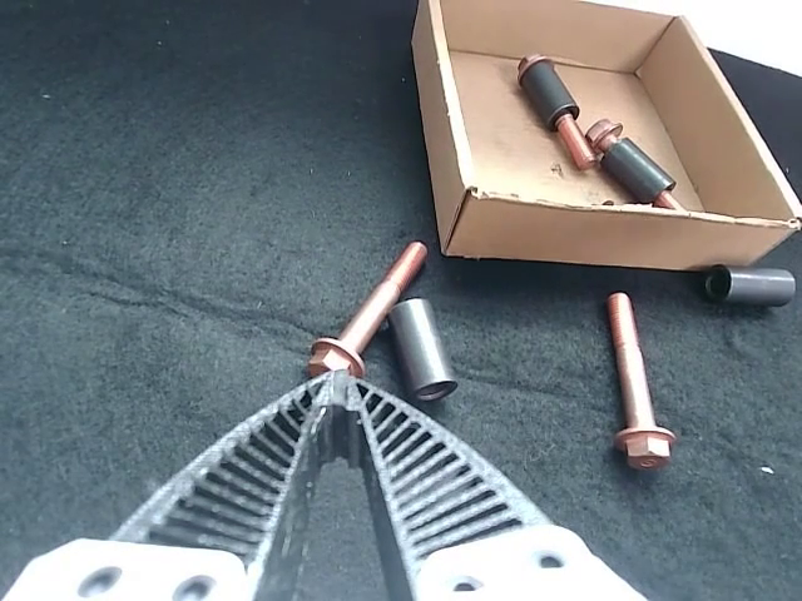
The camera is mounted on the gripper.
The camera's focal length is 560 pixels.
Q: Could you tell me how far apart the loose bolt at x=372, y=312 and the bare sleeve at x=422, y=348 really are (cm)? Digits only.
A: 2.9
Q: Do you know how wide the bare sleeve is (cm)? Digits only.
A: 1.8
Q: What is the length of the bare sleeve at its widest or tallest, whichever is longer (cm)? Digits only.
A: 4.3
